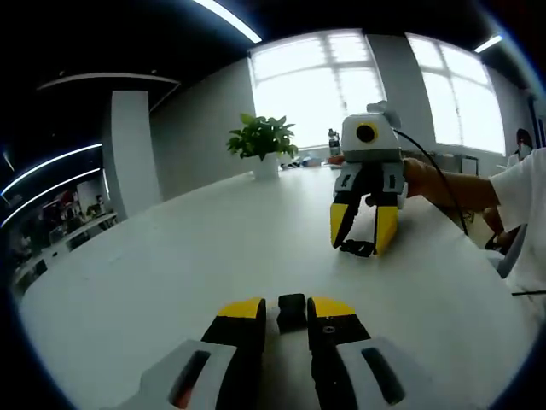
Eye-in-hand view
Does the white table near column 171, row 282 or the potted plant near column 263, row 141 sit farther from the camera? the potted plant
Which of these two is further from the camera: the spot at column 252, row 64, the spot at column 168, row 283? the spot at column 252, row 64
how far away is the spot at column 201, row 122 from the camera in this shot 225.6 centimetres
Which would the camera see as farther away: the spot at column 329, row 141 or the spot at column 402, row 177? the spot at column 329, row 141
How far are the spot at column 168, row 283 and the potted plant near column 263, row 141 from each other? 80.9 centimetres
How far from the camera would you say the spot at column 191, row 231 is? 31.6 centimetres
Depth estimate for the spot at column 388, row 161, please. 19.9 centimetres
Measure how far the spot at column 191, row 231 and the white table near column 171, row 282 are from each other. 16.4 centimetres
